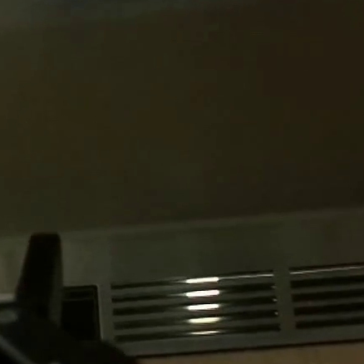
So how far away from us is the surface at <211, 10> in this picture? Tell me briefly.
Somewhere near 0.202m.

Compared with the surface at <86, 356>, is the surface at <361, 21> farther from the camera?
yes

How far is the surface at <86, 356> to the surface at <185, 52>? Tell me briefly.
Roughly 0.143m in a straight line.

The surface at <185, 52> is how far from the camera? Tell me briefly.
Estimated at 0.216m.

what is distance of the surface at <257, 239> to the camera
Tell me briefly.
Estimated at 0.311m.

